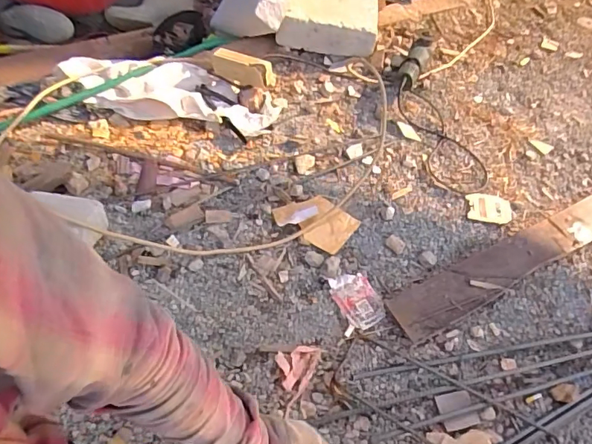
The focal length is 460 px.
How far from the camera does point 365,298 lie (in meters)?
0.852

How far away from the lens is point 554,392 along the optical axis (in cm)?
75.5

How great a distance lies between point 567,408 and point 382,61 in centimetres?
92.0

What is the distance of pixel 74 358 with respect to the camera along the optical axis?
290 mm

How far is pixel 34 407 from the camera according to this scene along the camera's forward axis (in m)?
0.302

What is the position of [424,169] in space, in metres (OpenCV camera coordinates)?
(0.293, -0.120, 1.044)

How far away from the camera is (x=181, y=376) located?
0.417m

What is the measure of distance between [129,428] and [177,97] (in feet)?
2.272

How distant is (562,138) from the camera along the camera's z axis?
1131 millimetres

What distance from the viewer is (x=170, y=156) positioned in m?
1.001

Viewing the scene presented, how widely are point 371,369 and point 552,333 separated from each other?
35.7 cm

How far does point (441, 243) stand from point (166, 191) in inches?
22.49

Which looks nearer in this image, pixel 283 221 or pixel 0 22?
pixel 283 221

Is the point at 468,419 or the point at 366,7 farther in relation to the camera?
the point at 366,7

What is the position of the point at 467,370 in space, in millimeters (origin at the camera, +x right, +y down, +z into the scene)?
(298, 259, 793)

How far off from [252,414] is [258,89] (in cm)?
78.9

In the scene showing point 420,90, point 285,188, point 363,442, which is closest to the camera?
point 363,442

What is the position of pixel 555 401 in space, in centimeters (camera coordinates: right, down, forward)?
(43.1, 29.8, 75.2)

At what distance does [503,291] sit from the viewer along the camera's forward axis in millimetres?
869

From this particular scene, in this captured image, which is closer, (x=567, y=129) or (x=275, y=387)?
(x=275, y=387)

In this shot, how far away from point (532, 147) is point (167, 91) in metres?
0.877

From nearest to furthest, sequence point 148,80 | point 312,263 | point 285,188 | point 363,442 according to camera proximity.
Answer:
point 363,442
point 312,263
point 285,188
point 148,80

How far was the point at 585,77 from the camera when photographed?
4.183 ft
